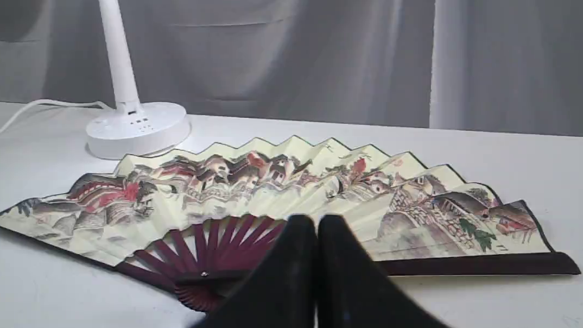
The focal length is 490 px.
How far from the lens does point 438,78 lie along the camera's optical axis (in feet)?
3.930

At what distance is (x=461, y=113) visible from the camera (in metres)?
1.204

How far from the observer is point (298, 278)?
3.37 inches

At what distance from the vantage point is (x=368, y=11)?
1239 millimetres

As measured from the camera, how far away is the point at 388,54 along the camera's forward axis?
1.255 meters

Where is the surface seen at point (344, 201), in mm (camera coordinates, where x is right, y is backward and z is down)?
(58, -534, 40)

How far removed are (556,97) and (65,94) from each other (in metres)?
1.795

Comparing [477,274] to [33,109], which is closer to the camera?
[477,274]

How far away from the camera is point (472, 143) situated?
0.636m

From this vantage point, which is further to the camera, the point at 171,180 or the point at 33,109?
the point at 33,109

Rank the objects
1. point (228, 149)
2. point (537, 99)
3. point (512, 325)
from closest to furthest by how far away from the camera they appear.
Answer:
point (512, 325) < point (228, 149) < point (537, 99)

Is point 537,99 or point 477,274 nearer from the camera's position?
point 477,274

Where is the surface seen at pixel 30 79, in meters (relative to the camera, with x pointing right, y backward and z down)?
(-1.076, -2.091, -0.354)

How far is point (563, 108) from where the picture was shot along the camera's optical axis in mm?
1062

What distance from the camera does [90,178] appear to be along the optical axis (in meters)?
0.644

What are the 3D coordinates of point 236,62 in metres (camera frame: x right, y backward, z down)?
(-0.178, -1.602, -0.331)

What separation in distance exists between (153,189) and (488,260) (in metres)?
0.387

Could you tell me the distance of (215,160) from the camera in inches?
26.14

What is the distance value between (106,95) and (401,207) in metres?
1.693

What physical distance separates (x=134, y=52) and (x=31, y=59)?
0.517 metres

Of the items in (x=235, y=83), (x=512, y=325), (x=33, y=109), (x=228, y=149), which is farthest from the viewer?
(x=235, y=83)

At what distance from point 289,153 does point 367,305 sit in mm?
586

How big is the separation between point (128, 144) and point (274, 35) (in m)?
0.871
